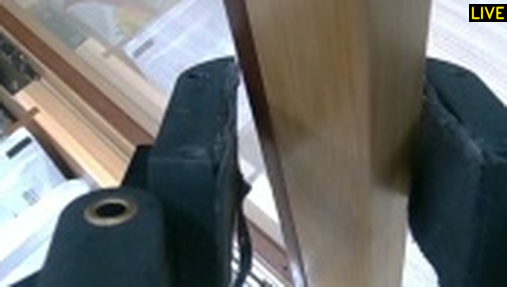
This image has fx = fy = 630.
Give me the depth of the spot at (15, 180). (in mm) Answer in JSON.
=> {"result_mm": 236}
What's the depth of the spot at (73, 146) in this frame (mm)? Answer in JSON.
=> {"result_mm": 228}
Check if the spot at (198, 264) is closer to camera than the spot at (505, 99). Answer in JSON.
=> {"result": true}
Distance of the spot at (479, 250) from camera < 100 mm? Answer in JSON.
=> {"result": true}
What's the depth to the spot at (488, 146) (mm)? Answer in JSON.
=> {"result_mm": 77}
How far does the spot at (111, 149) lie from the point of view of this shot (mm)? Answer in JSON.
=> {"result_mm": 225}
